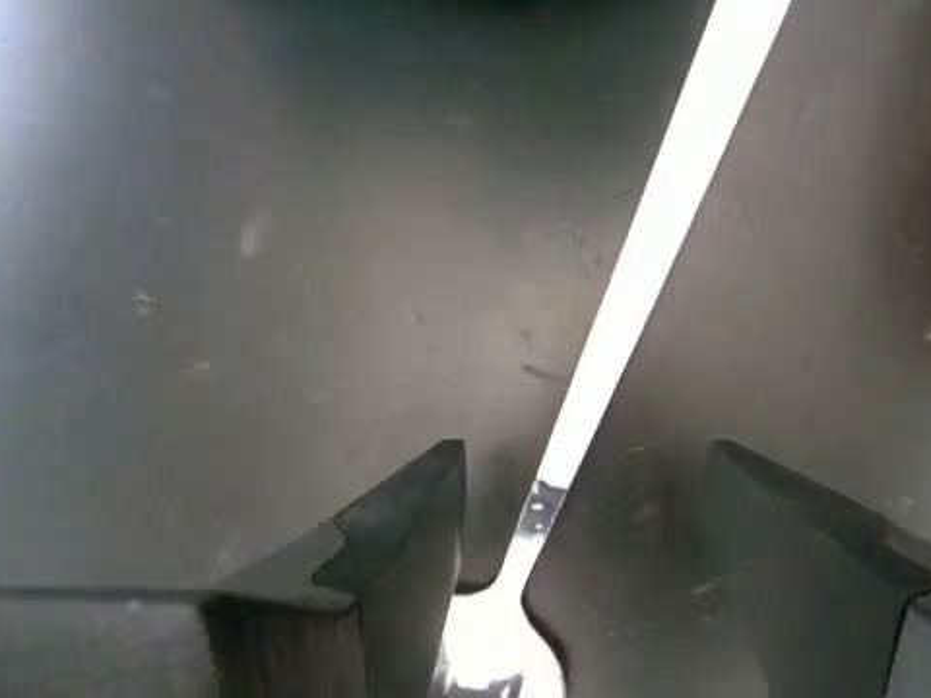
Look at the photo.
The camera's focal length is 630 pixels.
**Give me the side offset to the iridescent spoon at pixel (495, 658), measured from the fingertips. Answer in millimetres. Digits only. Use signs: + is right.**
-16

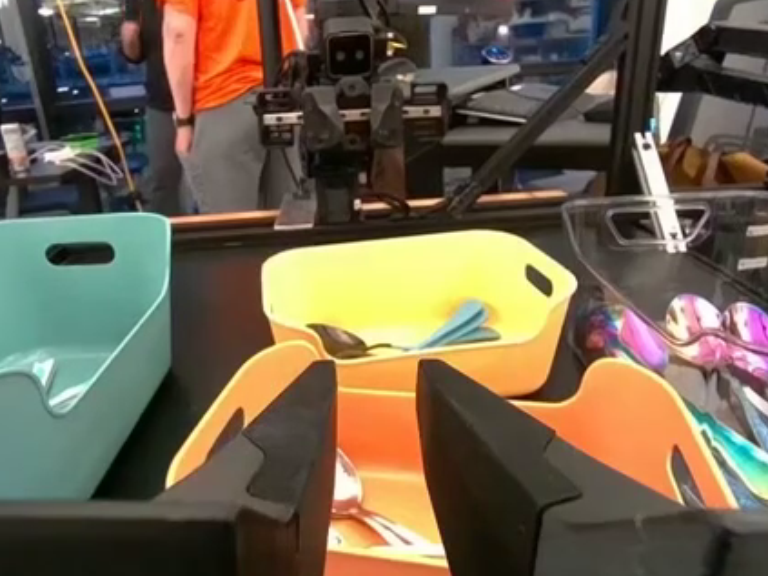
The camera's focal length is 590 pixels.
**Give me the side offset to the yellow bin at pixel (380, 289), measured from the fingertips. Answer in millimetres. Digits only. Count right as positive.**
40

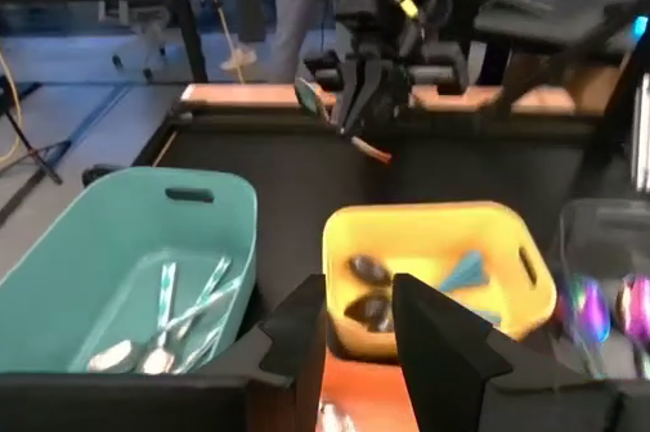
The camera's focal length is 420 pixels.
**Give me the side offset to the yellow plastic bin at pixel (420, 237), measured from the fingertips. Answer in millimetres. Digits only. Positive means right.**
104

